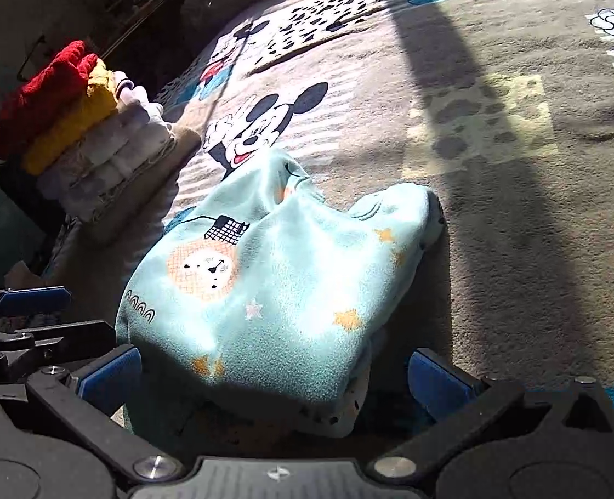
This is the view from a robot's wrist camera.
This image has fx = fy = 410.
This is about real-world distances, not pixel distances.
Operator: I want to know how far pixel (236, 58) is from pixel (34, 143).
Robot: roughly 51.5 cm
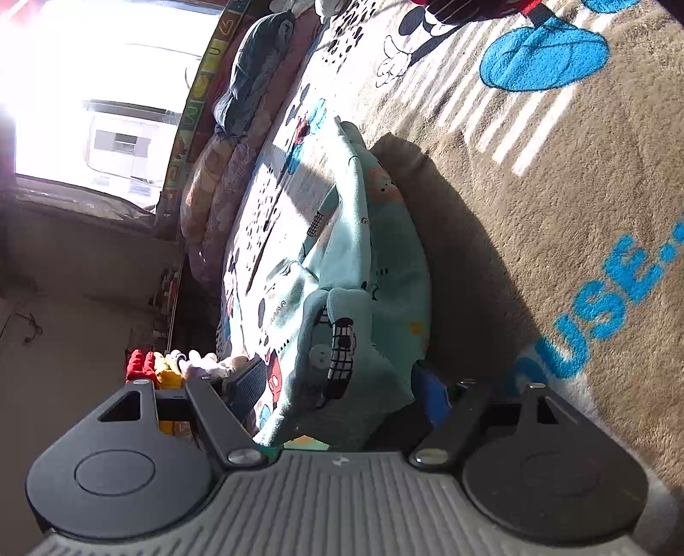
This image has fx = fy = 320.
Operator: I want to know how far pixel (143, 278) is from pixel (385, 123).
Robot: roughly 210.2 cm
